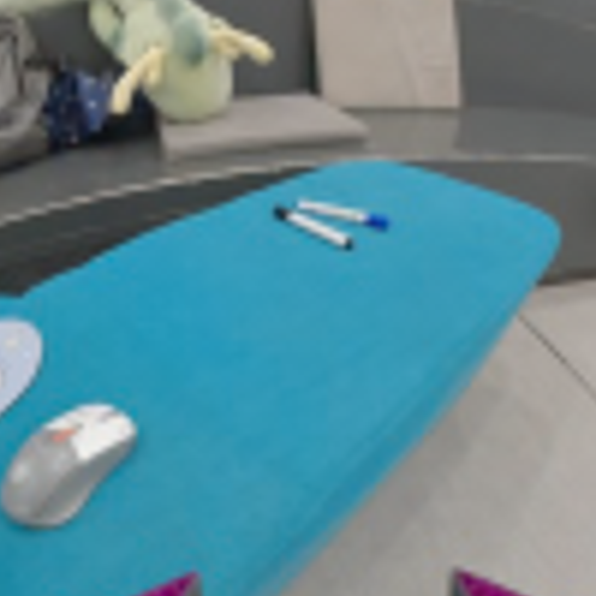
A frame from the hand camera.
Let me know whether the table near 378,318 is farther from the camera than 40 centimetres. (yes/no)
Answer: yes
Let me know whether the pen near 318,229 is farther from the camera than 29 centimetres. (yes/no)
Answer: yes
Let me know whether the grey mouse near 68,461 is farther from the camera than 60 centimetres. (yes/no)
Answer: no
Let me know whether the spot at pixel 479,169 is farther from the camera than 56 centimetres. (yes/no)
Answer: yes
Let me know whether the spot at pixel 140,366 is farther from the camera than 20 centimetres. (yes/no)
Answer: yes
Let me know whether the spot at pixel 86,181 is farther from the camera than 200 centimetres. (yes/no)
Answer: no
